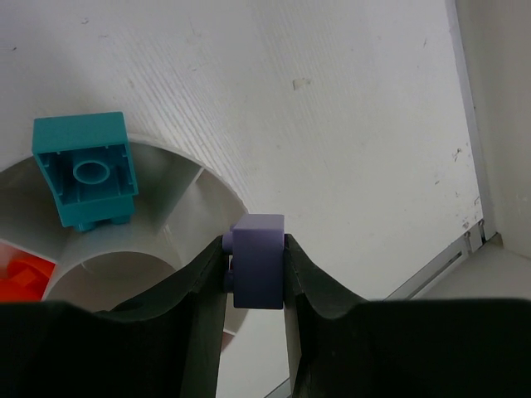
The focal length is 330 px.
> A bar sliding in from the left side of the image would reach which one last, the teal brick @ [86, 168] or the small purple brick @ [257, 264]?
the small purple brick
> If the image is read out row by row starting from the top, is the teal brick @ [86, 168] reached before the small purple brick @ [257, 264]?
yes
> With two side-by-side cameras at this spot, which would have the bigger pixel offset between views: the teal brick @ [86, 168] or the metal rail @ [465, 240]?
the teal brick
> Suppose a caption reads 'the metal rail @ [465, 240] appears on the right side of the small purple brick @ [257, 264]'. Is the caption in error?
no
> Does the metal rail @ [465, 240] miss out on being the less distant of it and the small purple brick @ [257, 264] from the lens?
yes
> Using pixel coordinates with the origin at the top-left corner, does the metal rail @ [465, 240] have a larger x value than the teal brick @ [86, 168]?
yes
